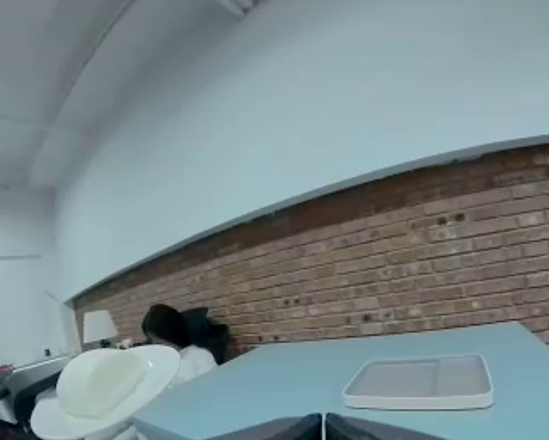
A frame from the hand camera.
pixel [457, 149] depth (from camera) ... 80 cm.
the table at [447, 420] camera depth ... 29 cm.
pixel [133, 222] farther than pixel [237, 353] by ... 50 cm.
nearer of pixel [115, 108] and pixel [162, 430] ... Pixel [162, 430].
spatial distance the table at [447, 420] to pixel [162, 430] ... 66 cm.
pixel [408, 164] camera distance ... 91 cm.
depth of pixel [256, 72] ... 138 cm.
